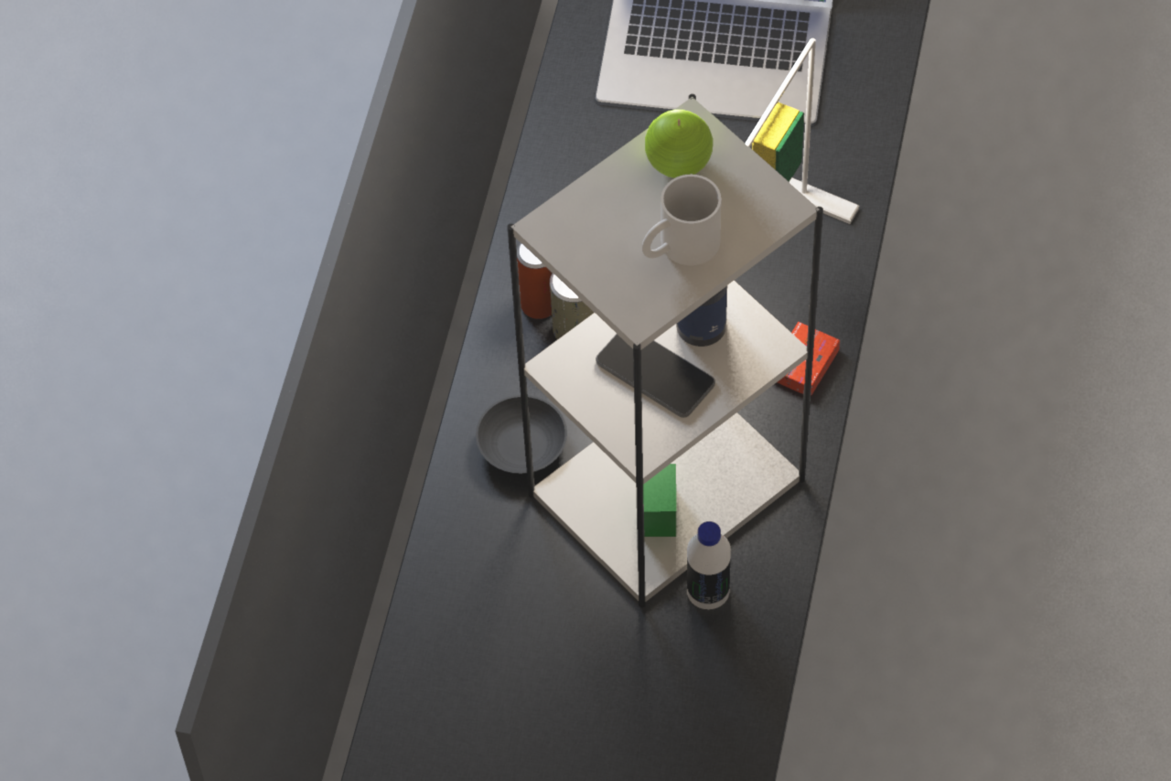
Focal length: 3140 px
Which is nearer to us in this shot, the mug at (687, 221) or the can at (533, 284)? Tell me briefly. The mug.
Compare the depth of the surface at (748, 362) and the laptop at (713, 55); which is closer to the camera? Tell me briefly. That would be the surface at (748, 362).
The surface at (638, 351) — depth, in m? Tell me briefly. I'd estimate 3.61 meters.
is the bottle at (708, 567) closer than 7 meters to the camera
Yes or no? Yes.
